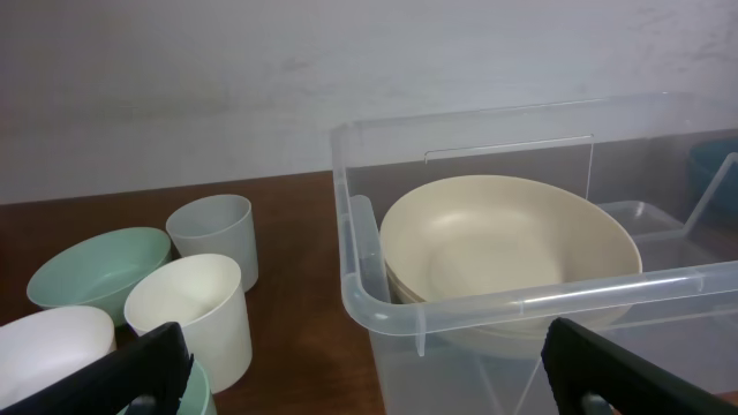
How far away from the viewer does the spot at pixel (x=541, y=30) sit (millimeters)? Roughly 550 millimeters.
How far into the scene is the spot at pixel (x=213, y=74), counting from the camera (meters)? Roughly 0.532 meters.
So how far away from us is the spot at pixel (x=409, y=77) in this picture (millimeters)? Roughly 563 millimeters.
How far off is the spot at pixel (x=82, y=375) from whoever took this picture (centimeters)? Roughly 6.6 centimeters.
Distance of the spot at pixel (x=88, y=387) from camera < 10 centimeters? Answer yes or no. Yes.
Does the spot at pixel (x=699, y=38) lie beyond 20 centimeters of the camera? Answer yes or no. Yes.
